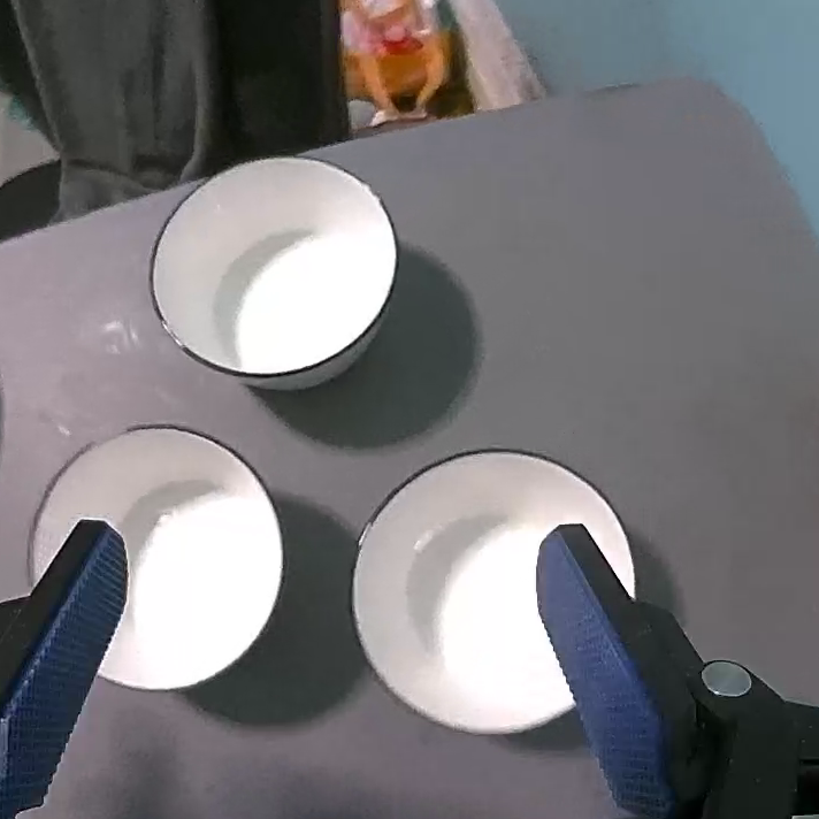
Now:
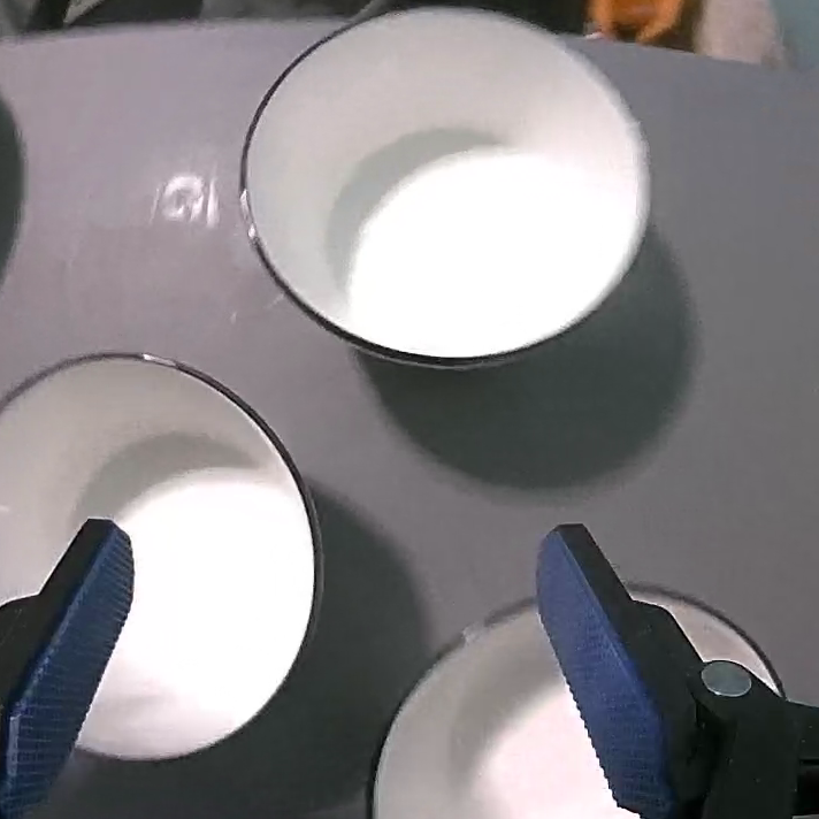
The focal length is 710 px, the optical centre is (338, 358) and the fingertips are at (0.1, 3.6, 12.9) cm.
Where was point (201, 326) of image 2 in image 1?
[156, 414]
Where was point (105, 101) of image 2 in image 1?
[34, 290]
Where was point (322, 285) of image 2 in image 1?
[224, 356]
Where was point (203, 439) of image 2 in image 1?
[181, 481]
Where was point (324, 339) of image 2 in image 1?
[241, 392]
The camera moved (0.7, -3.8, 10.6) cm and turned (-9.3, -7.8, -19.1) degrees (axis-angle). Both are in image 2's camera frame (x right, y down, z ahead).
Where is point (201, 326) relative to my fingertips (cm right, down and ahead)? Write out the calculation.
Same point in image 1: (156, 414)
Lens distortion: small
With the camera's turn undone = (156, 414) rotated by (9.3, 7.8, 19.1) degrees = (265, 255)
Shift in y = 255 - 326 = -71 px
Pixels from centre = 255 - 358 = -103 px
Depth = (focal length × move down - pixels from centre × move ahead) / shift = (710 × (-3.8) - (-103) × 10.6) / (-71) = (-2698 - (-1091.8)) / (-71) = -1606.2 / (-71) = 22.6 cm
Right of the camera = (x - centre x) × depth / focal length = (201 - 338) × 22.6 / 710 = -4.4 cm
Down from the camera = (y - centre y) × depth / focal length = (326 - 358) × 22.6 / 710 = -1.0 cm
From the fingertips = (right, down, depth) - fingertips = (-4.4, -1.0, 22.6) - (0.1, 3.6, 12.9) = (-4.5, -4.6, 9.7) cm
Between the fingers? no
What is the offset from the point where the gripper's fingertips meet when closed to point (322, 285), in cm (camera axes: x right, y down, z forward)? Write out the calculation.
Same point in image 1: (224, 356)
Lens distortion: small
With the camera's turn undone = (224, 356) rotated by (9.3, 7.8, 19.1) degrees = (345, 221)
Shift in y = 221 - 285 = -64 px
Pixels from centre = 221 - 358 = -137 px
Depth = (focal length × move down - pixels from centre × move ahead) / shift = (710 × (-3.8) - (-137) × 10.6) / (-64) = (-2698 - (-1452.2)) / (-64) = -1245.8 / (-64) = 19.5 cm
Right of the camera = (x - centre x) × depth / focal length = (322 - 338) × 19.5 / 710 = -0.4 cm
Down from the camera = (y - centre y) × depth / focal length = (285 - 358) × 19.5 / 710 = -2.0 cm
From the fingertips = (right, down, depth) - fingertips = (-0.4, -2.0, 19.5) - (0.1, 3.6, 12.9) = (-0.5, -5.6, 6.6) cm
Between the fingers? no
